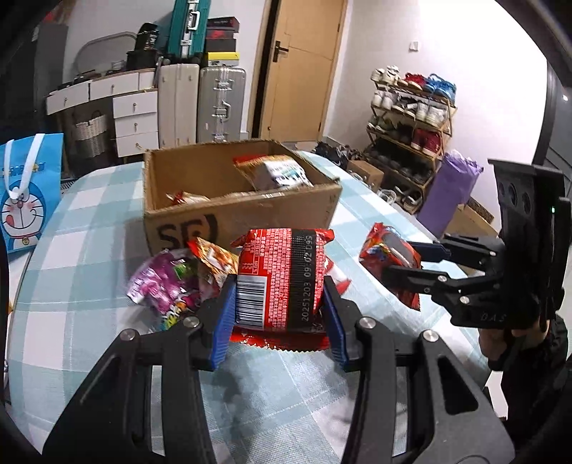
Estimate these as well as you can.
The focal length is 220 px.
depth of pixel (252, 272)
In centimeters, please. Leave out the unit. 11.7
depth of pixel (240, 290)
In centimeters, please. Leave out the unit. 11.3
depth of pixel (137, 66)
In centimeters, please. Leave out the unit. 155.5
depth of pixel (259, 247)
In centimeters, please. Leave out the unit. 12.4
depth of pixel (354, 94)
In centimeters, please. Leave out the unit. 291.1
